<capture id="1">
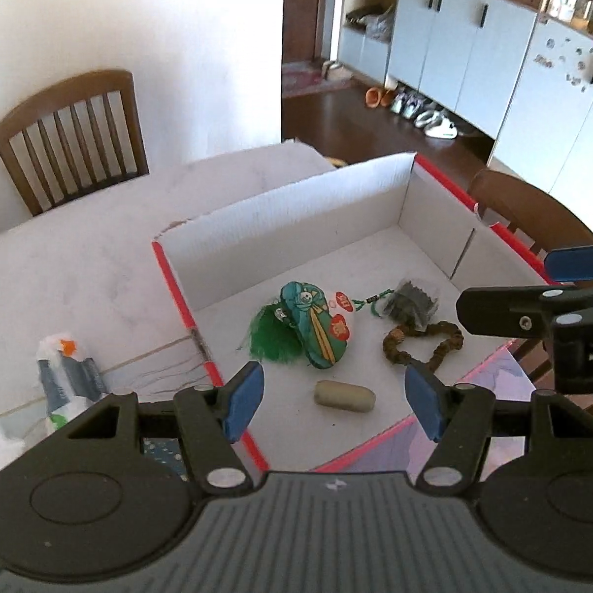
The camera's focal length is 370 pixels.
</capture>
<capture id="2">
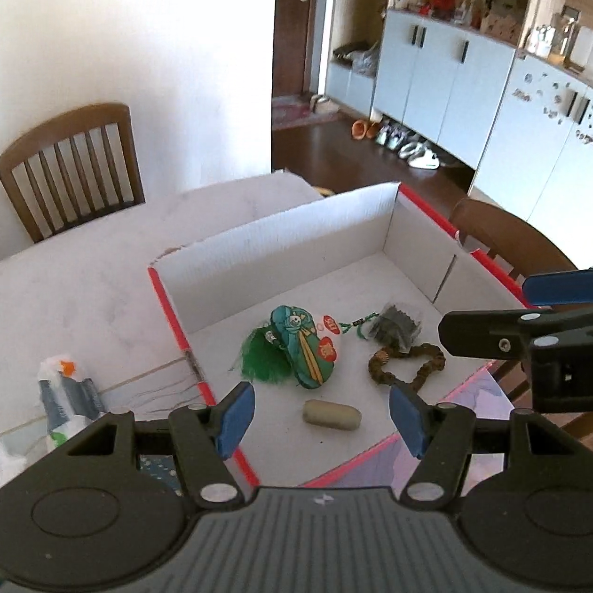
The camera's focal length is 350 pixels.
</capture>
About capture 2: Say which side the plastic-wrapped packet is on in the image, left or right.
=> Right.
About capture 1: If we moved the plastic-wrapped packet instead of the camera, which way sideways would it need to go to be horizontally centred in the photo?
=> Left.
